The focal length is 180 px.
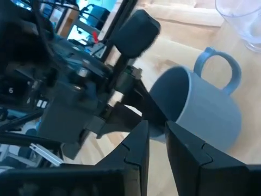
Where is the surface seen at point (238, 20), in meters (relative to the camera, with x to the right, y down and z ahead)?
(0.162, -0.116, 0.251)

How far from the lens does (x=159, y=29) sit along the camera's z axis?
154 millimetres

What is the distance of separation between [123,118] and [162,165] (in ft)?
0.421

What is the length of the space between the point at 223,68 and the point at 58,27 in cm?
161.9

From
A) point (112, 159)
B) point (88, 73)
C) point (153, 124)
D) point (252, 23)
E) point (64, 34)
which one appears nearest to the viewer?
point (112, 159)

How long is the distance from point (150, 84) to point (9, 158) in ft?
7.795

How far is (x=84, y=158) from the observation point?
570 mm

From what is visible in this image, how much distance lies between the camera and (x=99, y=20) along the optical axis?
1984 millimetres

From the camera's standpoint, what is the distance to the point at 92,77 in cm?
17.6

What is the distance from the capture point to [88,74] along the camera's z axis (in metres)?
0.167

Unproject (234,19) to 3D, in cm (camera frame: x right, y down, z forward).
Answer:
(15.8, -12.0, 25.7)

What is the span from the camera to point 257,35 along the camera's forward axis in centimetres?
22.1

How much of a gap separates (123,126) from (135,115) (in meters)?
0.022

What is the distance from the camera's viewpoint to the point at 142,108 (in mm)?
197

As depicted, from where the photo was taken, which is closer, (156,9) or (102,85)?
(102,85)

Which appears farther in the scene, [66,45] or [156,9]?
[156,9]

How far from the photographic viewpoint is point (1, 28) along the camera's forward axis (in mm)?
114
